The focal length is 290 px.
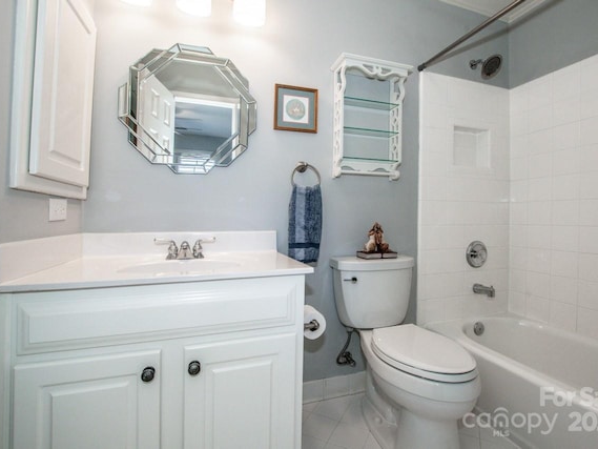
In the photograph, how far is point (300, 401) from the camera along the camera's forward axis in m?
0.96

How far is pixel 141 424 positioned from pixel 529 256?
2.16 metres

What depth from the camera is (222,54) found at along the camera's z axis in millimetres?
1387

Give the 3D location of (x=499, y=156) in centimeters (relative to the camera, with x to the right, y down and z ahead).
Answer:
(135, -46, 185)

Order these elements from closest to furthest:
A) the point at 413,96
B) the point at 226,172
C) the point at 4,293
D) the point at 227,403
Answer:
1. the point at 4,293
2. the point at 227,403
3. the point at 226,172
4. the point at 413,96

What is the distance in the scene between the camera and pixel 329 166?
1538mm

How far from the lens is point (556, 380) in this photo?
110cm

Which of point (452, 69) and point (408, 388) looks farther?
point (452, 69)

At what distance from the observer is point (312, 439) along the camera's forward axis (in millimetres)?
1298

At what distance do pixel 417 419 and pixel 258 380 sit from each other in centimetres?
69

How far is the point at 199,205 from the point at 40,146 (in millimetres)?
588

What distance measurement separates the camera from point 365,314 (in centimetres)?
139

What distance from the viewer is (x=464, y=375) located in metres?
0.98

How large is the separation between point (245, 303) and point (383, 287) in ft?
2.53

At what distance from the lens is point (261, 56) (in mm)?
1434

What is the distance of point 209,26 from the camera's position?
4.49 ft

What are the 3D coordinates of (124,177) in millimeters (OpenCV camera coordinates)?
(-764, -208, 1295)

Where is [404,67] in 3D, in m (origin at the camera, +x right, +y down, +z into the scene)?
(0.58, -0.86, 1.54)

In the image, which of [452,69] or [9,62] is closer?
[9,62]

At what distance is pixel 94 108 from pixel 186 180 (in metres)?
0.46

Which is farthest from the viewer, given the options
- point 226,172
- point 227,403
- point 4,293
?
point 226,172

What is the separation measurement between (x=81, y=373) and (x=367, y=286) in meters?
1.10

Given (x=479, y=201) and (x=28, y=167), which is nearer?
(x=28, y=167)
